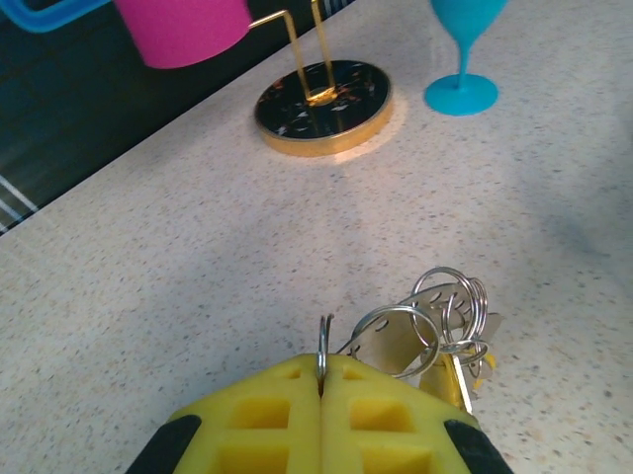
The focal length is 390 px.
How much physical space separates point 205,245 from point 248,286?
0.069 meters

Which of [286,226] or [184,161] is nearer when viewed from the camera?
[286,226]

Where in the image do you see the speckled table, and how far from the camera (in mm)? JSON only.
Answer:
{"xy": [198, 276], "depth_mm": 328}

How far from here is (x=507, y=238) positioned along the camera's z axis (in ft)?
0.949

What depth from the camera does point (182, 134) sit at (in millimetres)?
473

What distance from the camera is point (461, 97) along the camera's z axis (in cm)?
39.9

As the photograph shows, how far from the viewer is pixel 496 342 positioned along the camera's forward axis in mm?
243

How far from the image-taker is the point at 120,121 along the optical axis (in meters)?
0.465

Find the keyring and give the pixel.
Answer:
(435, 321)

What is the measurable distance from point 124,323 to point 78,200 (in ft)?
0.648

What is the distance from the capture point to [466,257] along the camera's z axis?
287 millimetres

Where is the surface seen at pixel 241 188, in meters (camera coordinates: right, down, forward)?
(-0.075, -0.049, 0.388)

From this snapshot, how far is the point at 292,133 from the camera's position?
15.45 inches

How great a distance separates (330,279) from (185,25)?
0.202 metres

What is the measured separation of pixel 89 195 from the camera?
0.435 meters

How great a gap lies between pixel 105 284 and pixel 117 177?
0.514 feet

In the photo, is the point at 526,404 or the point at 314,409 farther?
the point at 526,404

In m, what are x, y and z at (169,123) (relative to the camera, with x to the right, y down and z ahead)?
(-0.190, -0.146, 0.497)

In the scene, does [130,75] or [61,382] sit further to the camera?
[130,75]
